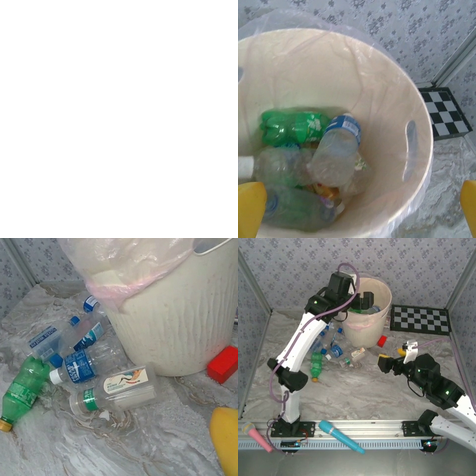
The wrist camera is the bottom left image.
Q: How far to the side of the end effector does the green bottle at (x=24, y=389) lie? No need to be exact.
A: left 14 cm
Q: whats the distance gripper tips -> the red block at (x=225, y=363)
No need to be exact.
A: 37 cm
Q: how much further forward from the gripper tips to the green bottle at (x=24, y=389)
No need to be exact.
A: 31 cm
